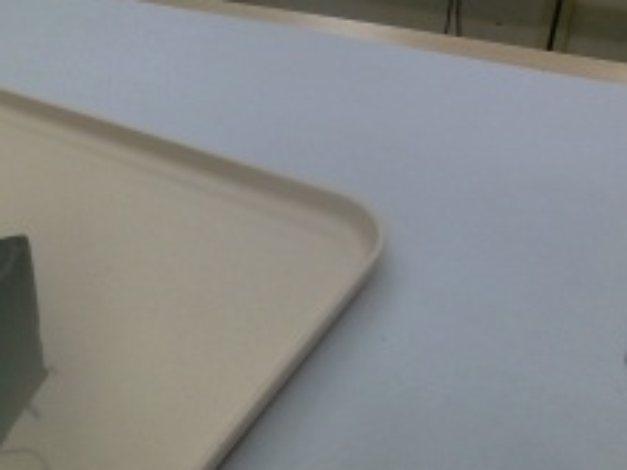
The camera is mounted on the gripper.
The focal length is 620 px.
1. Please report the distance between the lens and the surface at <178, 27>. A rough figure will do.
0.51 metres.
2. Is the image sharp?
No, it's soft and slightly grainy.
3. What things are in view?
Beige tray, pale blue tabletop, dark grey-green object, dark cables
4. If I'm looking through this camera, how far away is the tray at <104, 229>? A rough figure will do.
0.27 metres.
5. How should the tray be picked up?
Grip it by its raised rim and keep it level so nothing slides off.
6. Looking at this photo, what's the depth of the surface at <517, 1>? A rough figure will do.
1.50 metres.
